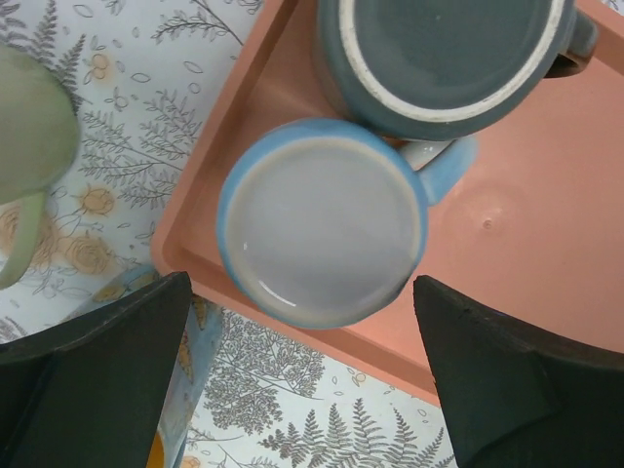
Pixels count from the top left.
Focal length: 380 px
Input: Where along the depth axis is the spot at [347, 113], counting from the camera, in cm? Round it.
Output: 16 cm
Input: Where along the depth axis is the spot at [69, 210], counting from the camera, in cm? Round it.
Output: 25 cm
Input: Where along the depth axis is the spot at [511, 436], counting from the camera, in cm? Round it.
Output: 8 cm
Input: Where along the depth axis is the spot at [486, 245], counting from the camera, in cm? Round it.
Output: 24 cm
Input: Where along the depth axis is the spot at [32, 446], counting from the camera, in cm? Round it.
Output: 7 cm
Input: Where along the depth axis is the spot at [602, 56], counting from the camera, in cm? Round it.
Output: 20 cm
